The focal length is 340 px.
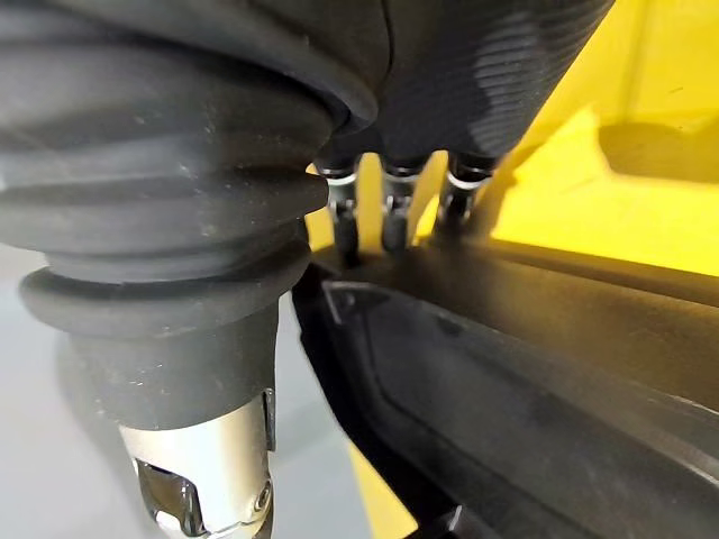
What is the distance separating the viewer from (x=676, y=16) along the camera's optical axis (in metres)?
0.117

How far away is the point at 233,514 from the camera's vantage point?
8.3 centimetres

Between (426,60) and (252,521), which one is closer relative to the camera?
(426,60)

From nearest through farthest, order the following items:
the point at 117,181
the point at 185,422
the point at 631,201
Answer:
1. the point at 117,181
2. the point at 185,422
3. the point at 631,201

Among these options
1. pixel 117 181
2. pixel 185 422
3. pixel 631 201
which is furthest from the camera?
pixel 631 201

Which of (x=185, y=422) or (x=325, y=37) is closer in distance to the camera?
(x=325, y=37)

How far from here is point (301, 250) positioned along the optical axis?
74mm

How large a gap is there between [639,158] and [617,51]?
0.044 m

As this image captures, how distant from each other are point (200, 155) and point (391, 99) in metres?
0.048

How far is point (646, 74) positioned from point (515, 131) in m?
0.091

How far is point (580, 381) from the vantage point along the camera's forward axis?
89mm

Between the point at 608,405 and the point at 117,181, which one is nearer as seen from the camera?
the point at 117,181

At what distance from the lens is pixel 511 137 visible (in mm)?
93

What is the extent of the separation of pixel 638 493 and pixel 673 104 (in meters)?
0.138

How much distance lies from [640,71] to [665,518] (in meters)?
0.157

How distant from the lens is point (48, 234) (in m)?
0.045

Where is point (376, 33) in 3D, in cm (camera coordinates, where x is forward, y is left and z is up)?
(5.1, -0.4, 3.7)

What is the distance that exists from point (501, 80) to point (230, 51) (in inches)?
2.19

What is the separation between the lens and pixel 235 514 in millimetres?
84

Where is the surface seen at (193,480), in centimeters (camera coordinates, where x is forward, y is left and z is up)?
(7.5, 3.4, -4.3)

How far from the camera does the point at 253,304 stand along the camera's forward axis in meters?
0.064

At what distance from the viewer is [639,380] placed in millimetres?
78

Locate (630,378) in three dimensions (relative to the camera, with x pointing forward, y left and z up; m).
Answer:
(0.079, -0.065, -0.022)
